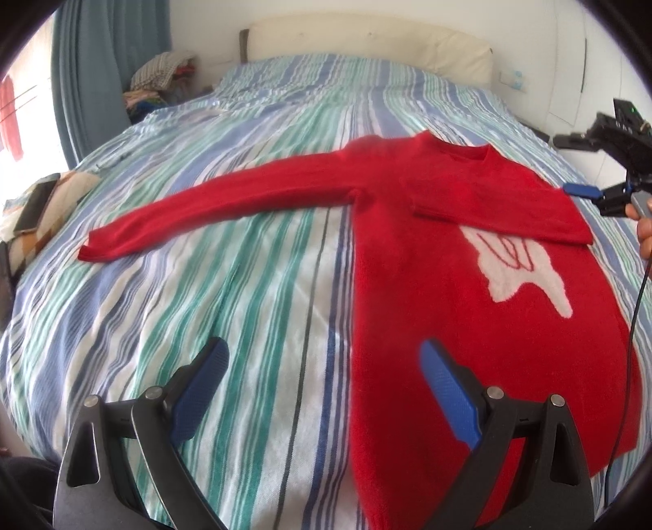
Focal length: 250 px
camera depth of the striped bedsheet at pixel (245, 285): 17.2 cm
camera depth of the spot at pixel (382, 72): 100.4 cm
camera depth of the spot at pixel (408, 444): 10.0 cm
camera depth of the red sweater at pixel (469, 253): 19.6 cm
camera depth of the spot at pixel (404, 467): 9.2 cm
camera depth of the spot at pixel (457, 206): 23.8 cm
